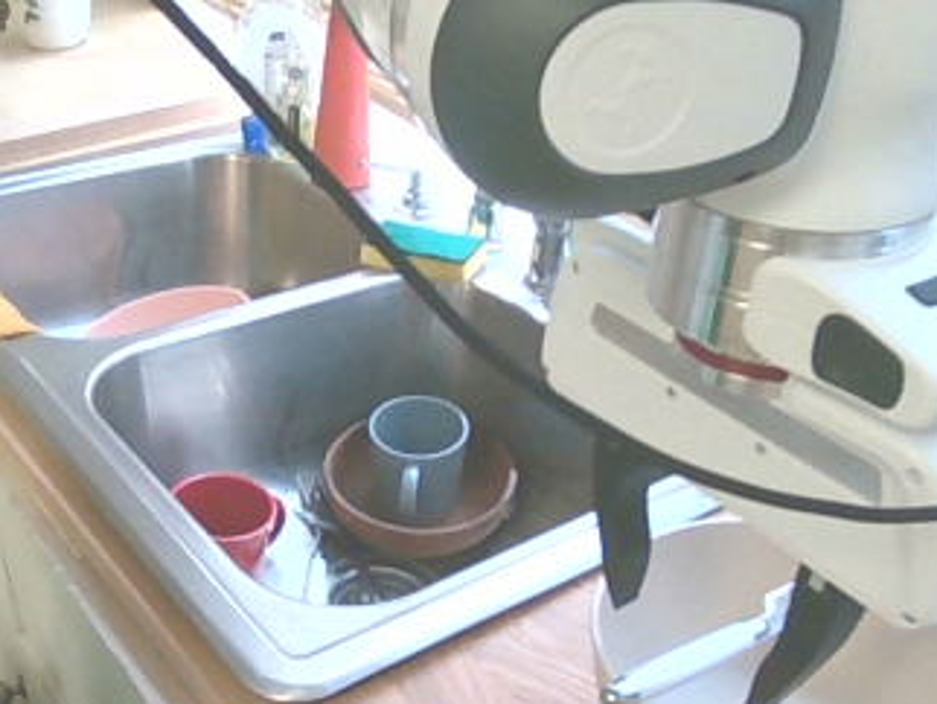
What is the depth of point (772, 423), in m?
0.407
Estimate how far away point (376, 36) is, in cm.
37.3
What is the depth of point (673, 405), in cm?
44.6
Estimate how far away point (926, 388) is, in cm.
33.1
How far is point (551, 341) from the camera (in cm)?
50.0
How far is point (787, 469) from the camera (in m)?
0.405
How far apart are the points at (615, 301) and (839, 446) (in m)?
0.112
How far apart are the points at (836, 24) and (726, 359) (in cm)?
12.4
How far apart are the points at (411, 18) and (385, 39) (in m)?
0.036
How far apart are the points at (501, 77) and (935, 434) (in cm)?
17.1
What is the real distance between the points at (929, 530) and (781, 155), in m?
0.127
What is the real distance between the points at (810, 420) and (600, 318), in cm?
10.6
